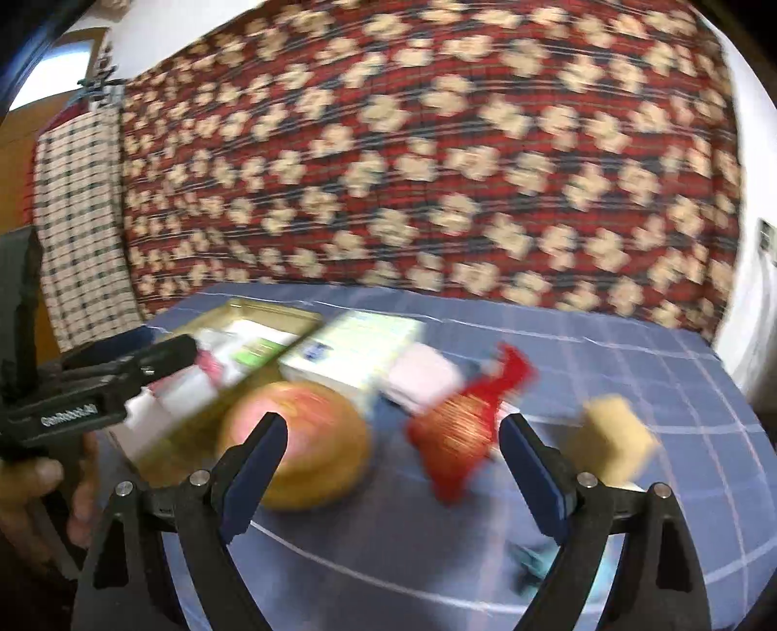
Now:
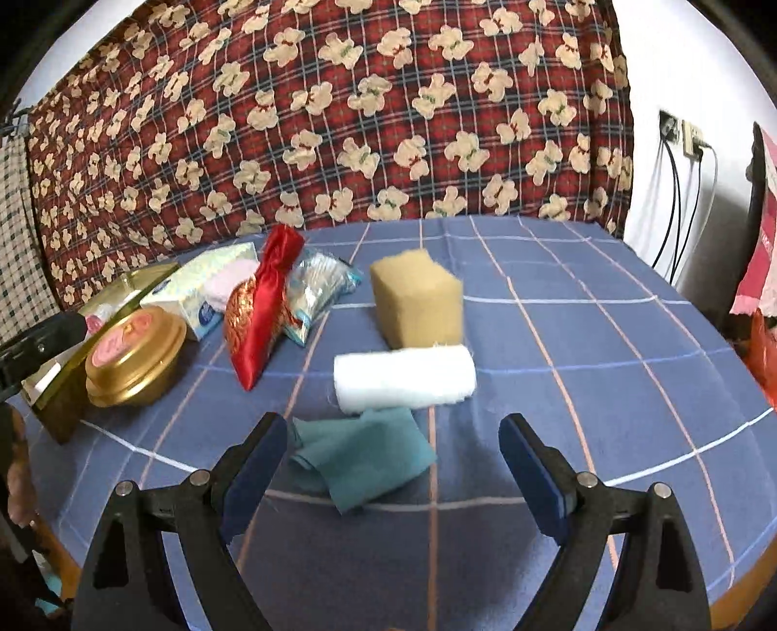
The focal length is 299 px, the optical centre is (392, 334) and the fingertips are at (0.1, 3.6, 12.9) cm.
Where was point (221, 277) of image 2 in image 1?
[408, 368]
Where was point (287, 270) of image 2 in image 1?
[504, 390]
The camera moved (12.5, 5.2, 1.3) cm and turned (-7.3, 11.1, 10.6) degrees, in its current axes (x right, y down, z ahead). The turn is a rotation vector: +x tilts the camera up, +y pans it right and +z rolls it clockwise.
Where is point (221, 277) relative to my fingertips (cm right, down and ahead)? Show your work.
In image 1: (408, 368)
Lens distortion: too large to triangulate
Estimated depth ≈ 25.2 cm
Right of the camera ≈ -16.6 cm
Down from the camera ≈ -5.5 cm
From the fingertips = (right, down, depth) - fingertips = (-16.6, -5.5, 25.2) - (0.1, 3.6, 12.9) = (-16.7, -9.1, 12.3) cm
Between the fingers? no
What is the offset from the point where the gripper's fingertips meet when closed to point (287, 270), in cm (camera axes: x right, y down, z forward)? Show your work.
In image 1: (504, 390)
Lens distortion: too large to triangulate
Estimated depth ≈ 20.4 cm
Right of the camera ≈ -7.6 cm
Down from the camera ≈ -4.6 cm
From the fingertips = (right, down, depth) - fingertips = (-7.6, -4.6, 20.4) - (0.1, 3.6, 12.9) = (-7.7, -8.2, 7.5) cm
Between the fingers? no
